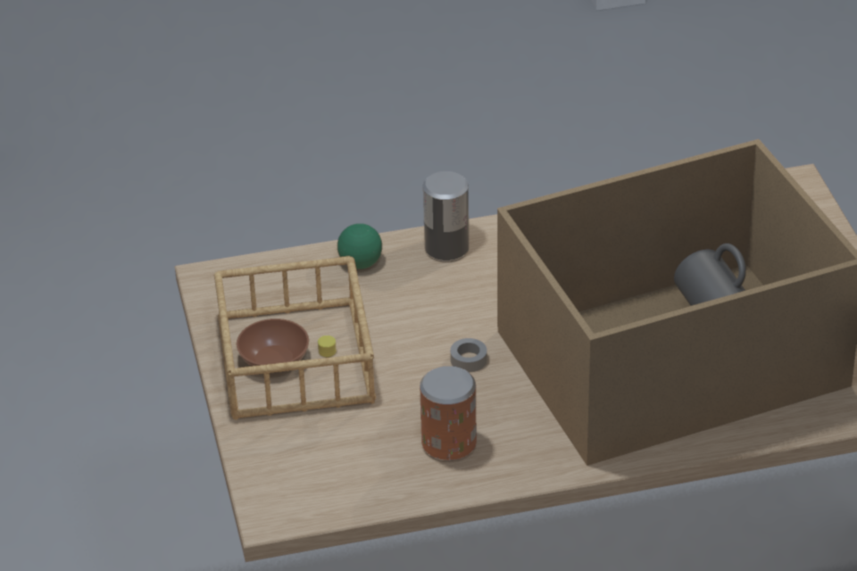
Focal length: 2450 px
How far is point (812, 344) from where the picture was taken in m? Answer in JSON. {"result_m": 3.28}
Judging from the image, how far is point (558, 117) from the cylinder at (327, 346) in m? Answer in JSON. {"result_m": 1.95}
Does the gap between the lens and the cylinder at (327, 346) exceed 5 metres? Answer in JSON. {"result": false}
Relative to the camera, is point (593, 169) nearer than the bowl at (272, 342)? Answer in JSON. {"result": false}
